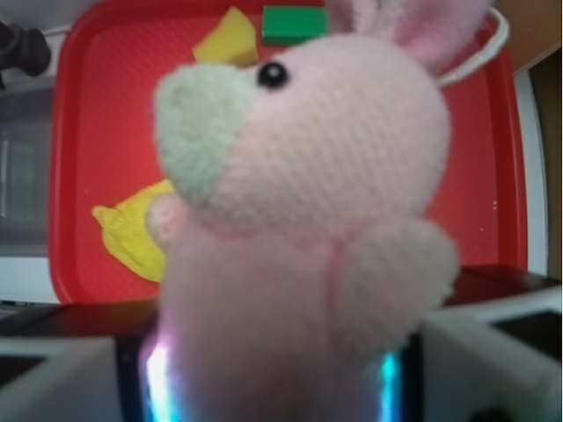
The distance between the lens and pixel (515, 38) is 22 centimetres.
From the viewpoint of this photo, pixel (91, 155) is 28 centimetres away.
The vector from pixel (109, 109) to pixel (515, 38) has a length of 38 centimetres.
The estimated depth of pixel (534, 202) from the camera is 25 centimetres.
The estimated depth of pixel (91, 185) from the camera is 28 centimetres.
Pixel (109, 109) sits 28 centimetres from the camera.
